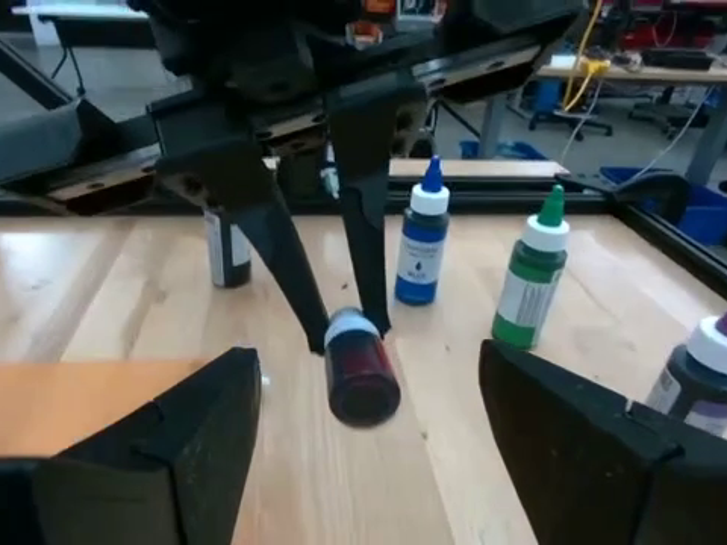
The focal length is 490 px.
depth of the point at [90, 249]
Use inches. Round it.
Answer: It's 17 inches away.
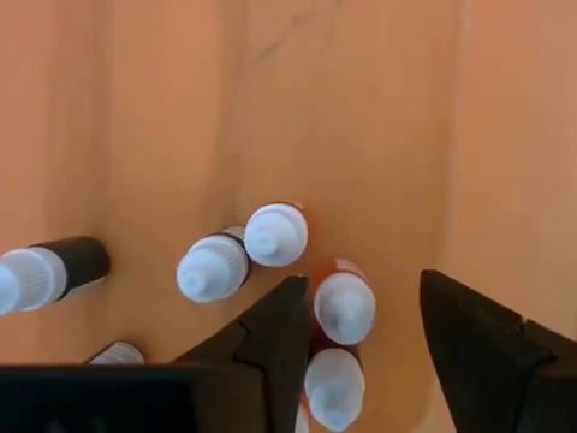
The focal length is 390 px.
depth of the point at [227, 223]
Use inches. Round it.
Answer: It's 5 inches away.
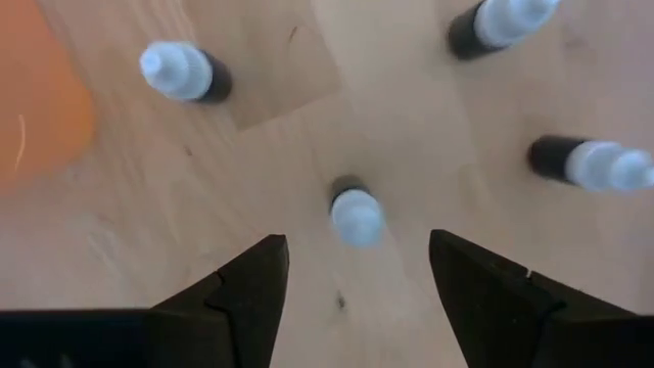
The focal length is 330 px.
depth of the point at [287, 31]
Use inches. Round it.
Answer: It's 5 inches away.
